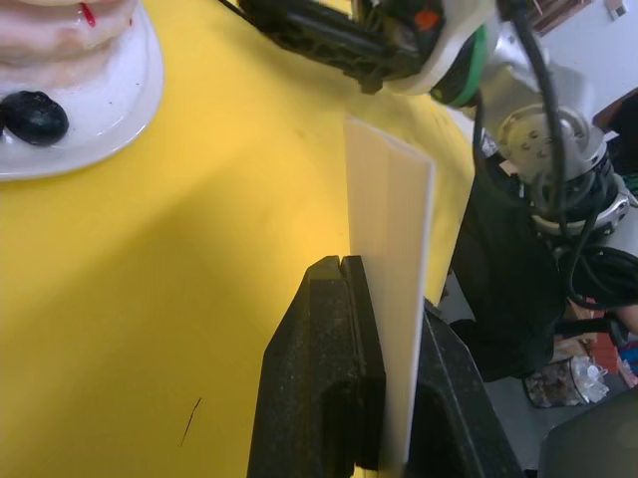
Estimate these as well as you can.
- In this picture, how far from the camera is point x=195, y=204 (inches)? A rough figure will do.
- About 6 in from the camera.
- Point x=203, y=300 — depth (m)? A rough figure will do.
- Estimated at 0.13 m.
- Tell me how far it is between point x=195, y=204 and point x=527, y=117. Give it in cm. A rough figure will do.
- approx 21 cm
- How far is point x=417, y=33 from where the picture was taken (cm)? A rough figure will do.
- Looks like 20 cm.
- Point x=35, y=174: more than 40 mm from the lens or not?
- Yes.
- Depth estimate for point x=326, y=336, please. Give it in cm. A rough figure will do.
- 6 cm.
